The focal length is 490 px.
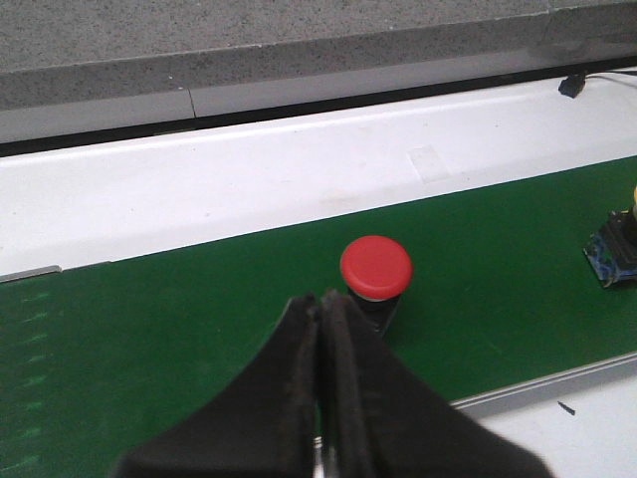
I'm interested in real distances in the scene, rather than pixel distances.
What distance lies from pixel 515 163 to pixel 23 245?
1.523 feet

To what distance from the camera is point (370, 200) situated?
46.3cm

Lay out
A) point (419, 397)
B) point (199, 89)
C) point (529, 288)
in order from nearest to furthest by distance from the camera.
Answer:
point (419, 397) → point (529, 288) → point (199, 89)

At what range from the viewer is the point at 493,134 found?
518 mm

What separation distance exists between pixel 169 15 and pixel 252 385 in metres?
0.473

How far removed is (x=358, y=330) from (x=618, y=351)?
0.278 meters

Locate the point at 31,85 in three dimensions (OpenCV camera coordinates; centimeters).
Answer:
(-25.3, -11.6, 43.2)

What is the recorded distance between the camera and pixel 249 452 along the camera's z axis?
57 mm

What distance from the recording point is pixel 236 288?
330mm

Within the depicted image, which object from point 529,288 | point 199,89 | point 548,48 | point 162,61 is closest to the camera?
point 529,288

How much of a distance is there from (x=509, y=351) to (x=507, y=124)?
0.299 meters

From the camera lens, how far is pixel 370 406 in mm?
71

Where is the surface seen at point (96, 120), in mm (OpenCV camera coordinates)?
(-223, -96, 490)

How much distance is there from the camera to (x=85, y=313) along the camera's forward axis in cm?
31.8

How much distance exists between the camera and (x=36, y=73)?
0.424m

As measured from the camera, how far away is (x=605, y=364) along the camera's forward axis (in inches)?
11.98

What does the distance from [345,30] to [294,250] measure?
0.769 feet

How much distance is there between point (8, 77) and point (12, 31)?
65 millimetres

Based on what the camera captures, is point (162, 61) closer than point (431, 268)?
No

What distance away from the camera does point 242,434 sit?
62 millimetres

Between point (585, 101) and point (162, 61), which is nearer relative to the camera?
point (162, 61)

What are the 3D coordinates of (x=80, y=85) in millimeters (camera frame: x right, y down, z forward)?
(-215, -118, 442)

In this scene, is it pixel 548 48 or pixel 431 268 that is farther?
pixel 548 48
